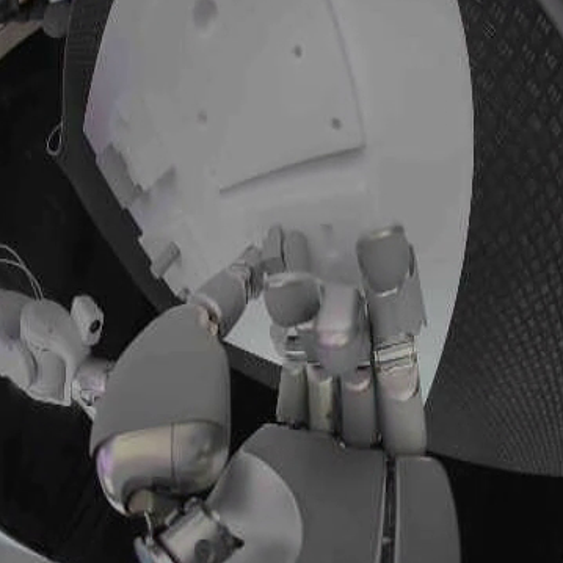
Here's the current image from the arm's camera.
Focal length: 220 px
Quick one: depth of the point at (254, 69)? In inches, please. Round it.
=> roughly 3 inches
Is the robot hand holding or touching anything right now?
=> Its fingers are in front of a large pale panel, but I can't tell whether they are touching it, and no held object is clear.
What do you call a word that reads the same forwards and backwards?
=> A palindrome.
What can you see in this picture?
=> A grey robotic hand with jointed fingers, a large pale panel with small dark dots, dark textured surfaces, and another pale mechanical part at the left.
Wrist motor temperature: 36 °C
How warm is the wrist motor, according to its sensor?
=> The wrist motor is at 36 °C.
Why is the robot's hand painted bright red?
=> It isn't red; it's grey.
